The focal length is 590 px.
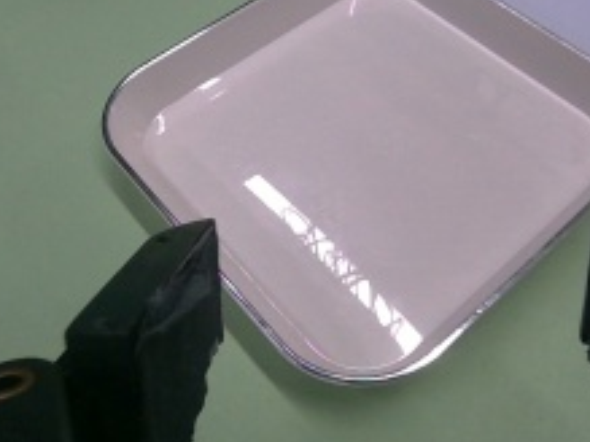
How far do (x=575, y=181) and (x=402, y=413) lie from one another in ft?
0.33

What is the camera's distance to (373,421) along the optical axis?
167 millimetres

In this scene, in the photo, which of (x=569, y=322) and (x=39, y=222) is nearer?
(x=569, y=322)

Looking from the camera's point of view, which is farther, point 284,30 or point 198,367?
point 284,30

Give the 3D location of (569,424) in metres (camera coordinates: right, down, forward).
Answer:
(0.078, 0.058, 0.159)

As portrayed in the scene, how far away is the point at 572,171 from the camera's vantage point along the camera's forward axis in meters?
0.20

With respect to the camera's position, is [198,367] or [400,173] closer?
[198,367]

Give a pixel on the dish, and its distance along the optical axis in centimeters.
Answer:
(378, 146), 21.6 centimeters

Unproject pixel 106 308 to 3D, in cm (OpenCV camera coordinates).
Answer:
(-2.3, 1.1, 7.5)

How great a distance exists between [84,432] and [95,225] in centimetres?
15.2

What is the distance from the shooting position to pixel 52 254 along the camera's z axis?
0.692ft

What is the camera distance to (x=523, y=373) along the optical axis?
168 mm

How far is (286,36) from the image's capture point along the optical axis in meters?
0.25

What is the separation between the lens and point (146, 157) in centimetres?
22.5

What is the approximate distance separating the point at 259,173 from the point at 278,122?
0.02m

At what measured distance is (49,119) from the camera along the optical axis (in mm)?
244

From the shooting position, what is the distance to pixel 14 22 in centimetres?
27.7

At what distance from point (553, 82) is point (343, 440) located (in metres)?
0.15
